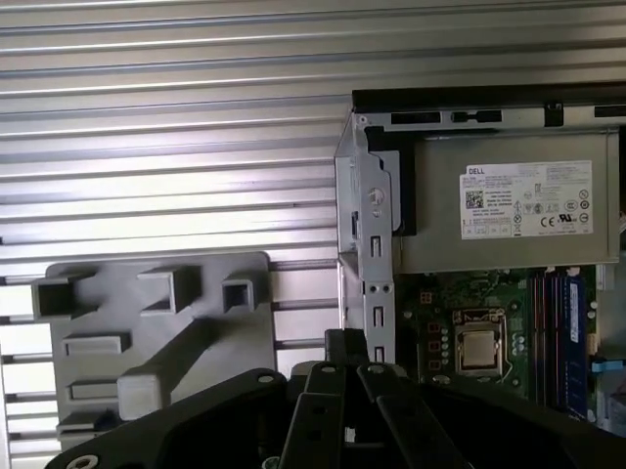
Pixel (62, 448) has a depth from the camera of 378mm.
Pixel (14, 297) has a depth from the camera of 380mm.
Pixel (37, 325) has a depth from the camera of 381mm.
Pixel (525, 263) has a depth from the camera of 224mm.
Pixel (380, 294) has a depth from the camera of 208mm.
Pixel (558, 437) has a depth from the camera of 84mm.
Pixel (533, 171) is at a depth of 221mm.
